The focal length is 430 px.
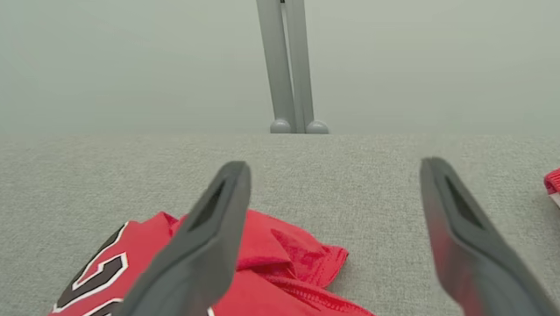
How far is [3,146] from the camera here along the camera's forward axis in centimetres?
53.3

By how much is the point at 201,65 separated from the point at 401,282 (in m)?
0.60

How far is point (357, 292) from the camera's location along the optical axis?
0.26m

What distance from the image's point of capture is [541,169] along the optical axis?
354 millimetres

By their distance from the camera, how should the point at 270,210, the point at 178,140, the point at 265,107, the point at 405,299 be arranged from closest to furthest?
the point at 405,299 < the point at 270,210 < the point at 178,140 < the point at 265,107

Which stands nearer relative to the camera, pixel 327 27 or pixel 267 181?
pixel 267 181

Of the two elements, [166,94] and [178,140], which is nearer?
[178,140]

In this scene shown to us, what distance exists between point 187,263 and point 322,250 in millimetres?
202

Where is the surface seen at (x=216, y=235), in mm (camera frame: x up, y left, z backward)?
(-15, 12, -87)

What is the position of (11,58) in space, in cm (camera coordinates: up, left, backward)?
(19.3, 51.8, -86.8)

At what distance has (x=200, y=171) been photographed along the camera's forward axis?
1.354ft

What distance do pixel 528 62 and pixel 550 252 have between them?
0.45 metres

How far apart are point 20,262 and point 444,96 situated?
23.55 inches

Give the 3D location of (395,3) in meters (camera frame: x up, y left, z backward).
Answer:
(0.231, -0.173, -0.625)

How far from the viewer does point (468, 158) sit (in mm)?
384

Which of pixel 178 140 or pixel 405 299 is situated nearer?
pixel 405 299

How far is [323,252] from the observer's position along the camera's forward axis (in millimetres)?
273

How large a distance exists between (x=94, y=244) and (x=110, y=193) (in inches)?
2.74

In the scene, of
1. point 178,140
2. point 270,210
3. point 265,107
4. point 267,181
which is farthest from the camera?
point 265,107

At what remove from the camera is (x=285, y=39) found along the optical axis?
0.71 m

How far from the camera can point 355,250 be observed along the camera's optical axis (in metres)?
0.29

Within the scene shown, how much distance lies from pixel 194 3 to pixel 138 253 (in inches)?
22.52

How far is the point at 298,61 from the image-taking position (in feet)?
2.36
